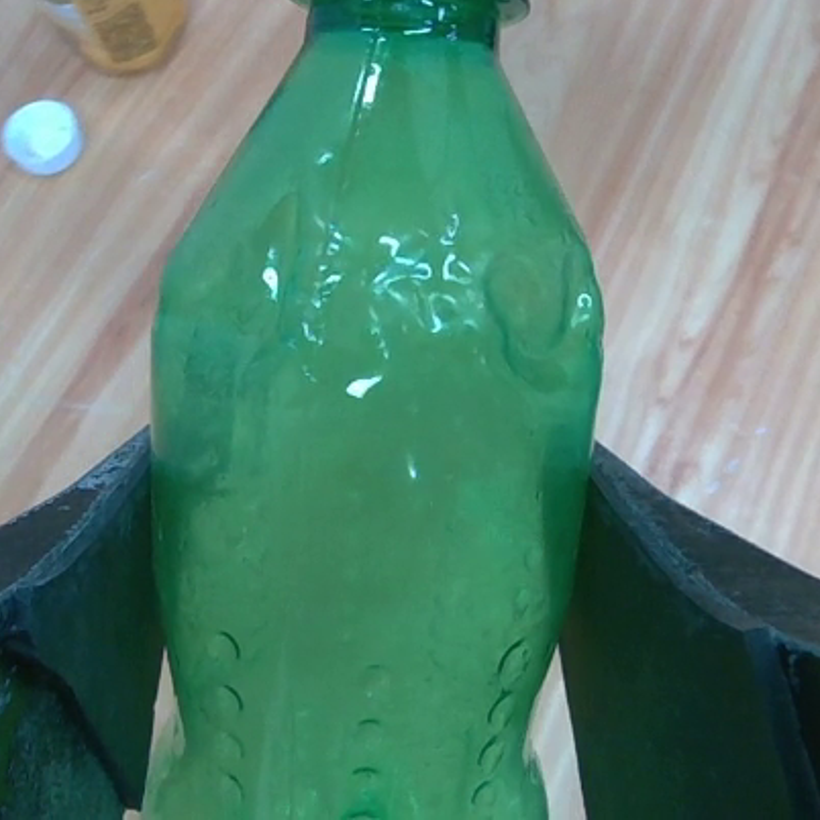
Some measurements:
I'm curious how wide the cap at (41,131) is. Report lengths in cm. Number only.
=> 3.1
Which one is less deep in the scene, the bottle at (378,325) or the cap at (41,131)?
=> bottle
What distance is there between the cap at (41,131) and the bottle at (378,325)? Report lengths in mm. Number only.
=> 314
